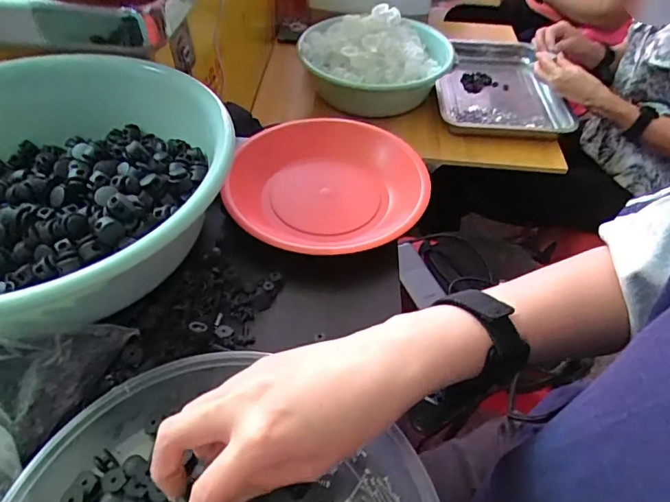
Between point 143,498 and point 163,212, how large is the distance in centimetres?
18.4

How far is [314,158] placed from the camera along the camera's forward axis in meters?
0.522

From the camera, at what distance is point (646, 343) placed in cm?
21.0

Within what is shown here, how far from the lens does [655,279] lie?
30.3cm

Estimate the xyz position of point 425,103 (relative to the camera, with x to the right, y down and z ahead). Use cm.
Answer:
(18.5, -30.1, 96.6)

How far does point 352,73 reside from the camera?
0.887m

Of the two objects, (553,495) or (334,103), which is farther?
(334,103)

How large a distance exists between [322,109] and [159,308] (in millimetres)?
779

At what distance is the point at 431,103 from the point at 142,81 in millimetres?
657

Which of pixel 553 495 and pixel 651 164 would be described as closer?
pixel 553 495

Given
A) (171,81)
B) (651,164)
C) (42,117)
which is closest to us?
(171,81)

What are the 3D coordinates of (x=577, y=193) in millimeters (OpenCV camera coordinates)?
(534, -126, 1047)

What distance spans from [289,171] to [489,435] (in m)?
0.339

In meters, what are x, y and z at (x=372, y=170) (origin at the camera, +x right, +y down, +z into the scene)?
(0.039, -0.084, 0.497)

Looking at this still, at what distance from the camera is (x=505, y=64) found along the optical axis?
1146 millimetres

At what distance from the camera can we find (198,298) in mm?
381

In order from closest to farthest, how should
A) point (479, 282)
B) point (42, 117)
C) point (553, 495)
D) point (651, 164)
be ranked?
point (553, 495) < point (42, 117) < point (479, 282) < point (651, 164)

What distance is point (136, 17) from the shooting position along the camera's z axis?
45.7 centimetres

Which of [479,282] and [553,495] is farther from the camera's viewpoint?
[479,282]

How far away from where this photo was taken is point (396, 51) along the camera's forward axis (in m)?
0.941

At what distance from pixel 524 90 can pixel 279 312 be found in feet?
3.208

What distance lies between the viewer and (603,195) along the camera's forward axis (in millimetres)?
1049

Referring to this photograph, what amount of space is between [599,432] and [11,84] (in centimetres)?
56.6
